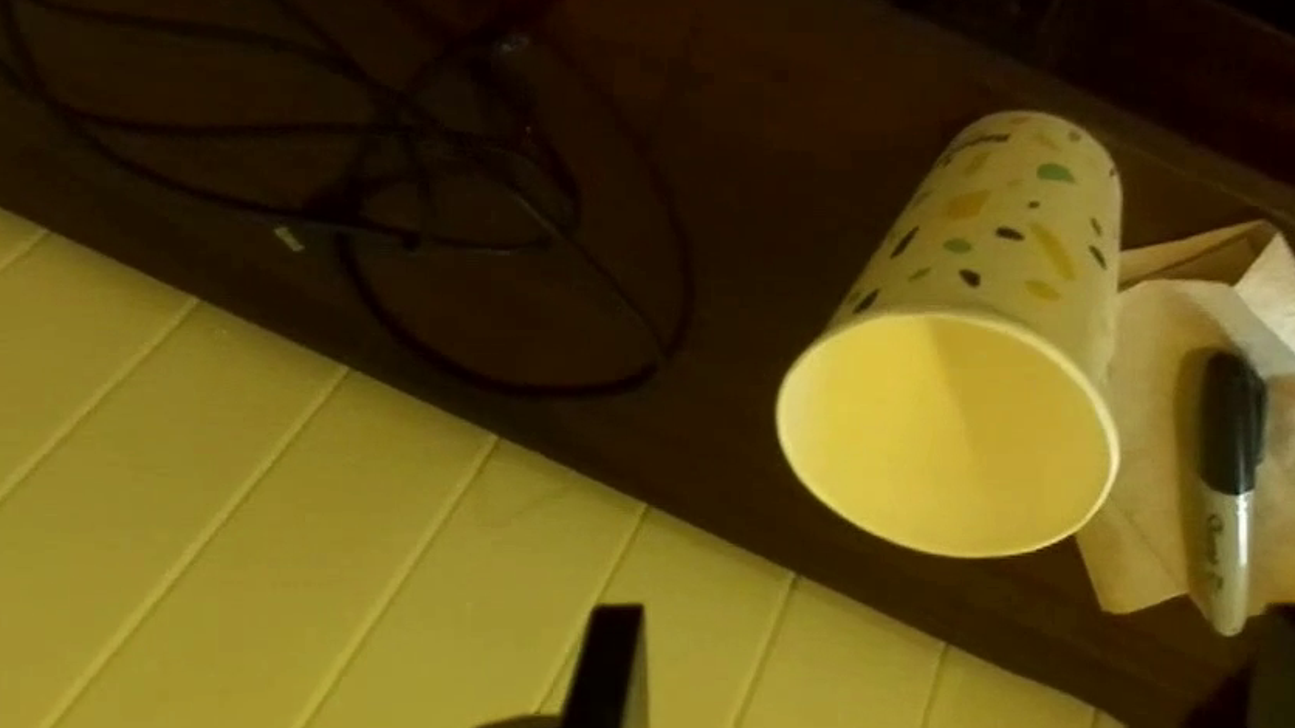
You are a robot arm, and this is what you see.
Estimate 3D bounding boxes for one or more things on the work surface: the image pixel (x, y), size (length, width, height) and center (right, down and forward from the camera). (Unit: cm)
speckled paper cup: [951, 403]; [8.3, 8.3, 10.9]; [9.8, -1.6, 32.1] cm

